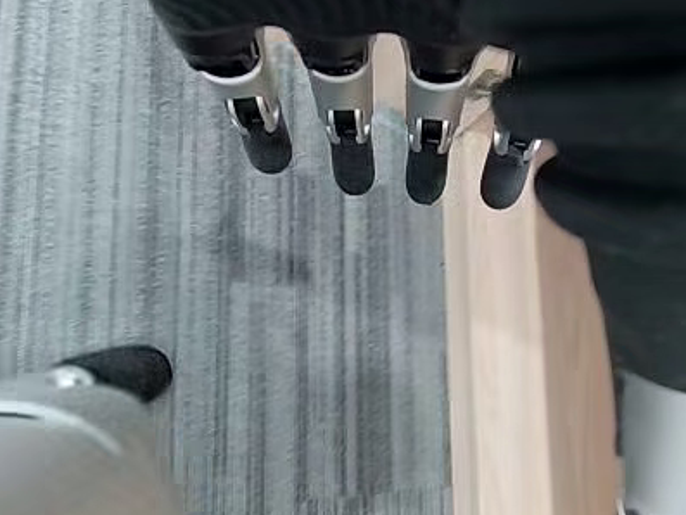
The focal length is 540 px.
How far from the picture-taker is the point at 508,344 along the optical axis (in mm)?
664

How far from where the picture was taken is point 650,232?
0.055 meters

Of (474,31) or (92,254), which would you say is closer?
(474,31)

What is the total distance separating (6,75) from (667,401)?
704mm

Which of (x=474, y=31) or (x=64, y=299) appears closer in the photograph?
(x=474, y=31)

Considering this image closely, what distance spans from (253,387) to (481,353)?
0.913 feet

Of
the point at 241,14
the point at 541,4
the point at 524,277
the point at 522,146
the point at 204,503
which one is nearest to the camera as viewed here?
the point at 541,4

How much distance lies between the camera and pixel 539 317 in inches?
27.07

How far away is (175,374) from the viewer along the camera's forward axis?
0.595 metres

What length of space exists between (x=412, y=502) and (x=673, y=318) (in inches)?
25.98

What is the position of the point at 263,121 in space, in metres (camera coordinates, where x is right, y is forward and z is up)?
(-0.023, 0.169, 0.040)

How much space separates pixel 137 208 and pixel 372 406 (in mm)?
353

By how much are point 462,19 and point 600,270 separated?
0.034 meters

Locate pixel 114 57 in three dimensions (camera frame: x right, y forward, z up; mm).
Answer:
(-249, 657, 217)

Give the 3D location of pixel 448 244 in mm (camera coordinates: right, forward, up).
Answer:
(142, 720, 17)

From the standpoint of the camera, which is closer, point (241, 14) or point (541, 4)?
point (541, 4)

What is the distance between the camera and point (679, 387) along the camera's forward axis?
2.41 inches

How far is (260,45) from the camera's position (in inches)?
5.35

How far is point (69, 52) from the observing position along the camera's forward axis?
64.3 cm

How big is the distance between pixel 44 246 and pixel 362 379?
371 mm

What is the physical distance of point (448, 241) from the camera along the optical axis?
72.1cm

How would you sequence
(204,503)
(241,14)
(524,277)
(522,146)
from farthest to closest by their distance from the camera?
(524,277), (204,503), (522,146), (241,14)

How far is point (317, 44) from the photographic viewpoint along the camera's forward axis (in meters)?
0.121
